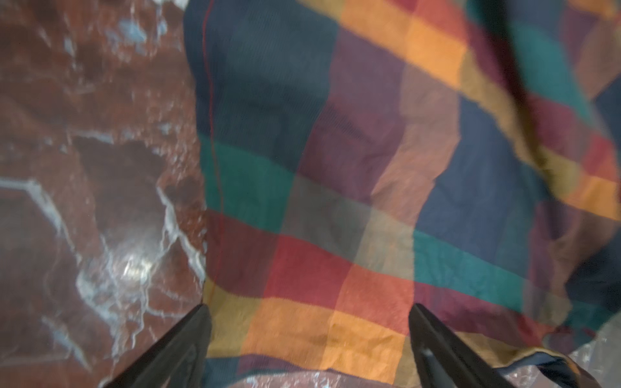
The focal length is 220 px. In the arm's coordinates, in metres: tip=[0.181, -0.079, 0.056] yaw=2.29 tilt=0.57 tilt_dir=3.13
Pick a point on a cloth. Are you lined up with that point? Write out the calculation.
Cloth: pixel (410, 131)
Spot straight below the gripper: (279, 279)
Gap right in the image ≈ 0.079 m
Gap up in the image ≈ 0.085 m
Image right, in the arm's axes = (cos(yaw), sin(yaw)) = (cos(2.29), sin(2.29)) = (-0.659, 0.752)
Image up, in the arm's axes = (-sin(yaw), cos(yaw)) = (-0.752, -0.659)
Move = gap right × image right + gap up × image up = 0.079 × (-0.659, 0.752) + 0.085 × (-0.752, -0.659) = (-0.116, 0.003) m
Target = tip + move = (0.181, -0.079) + (-0.116, 0.003) = (0.065, -0.076) m
Length of the move = √((-0.116)² + 0.003²) = 0.116 m
Lined up (within 0.02 m)? 0.116 ≥ 0.02, so no
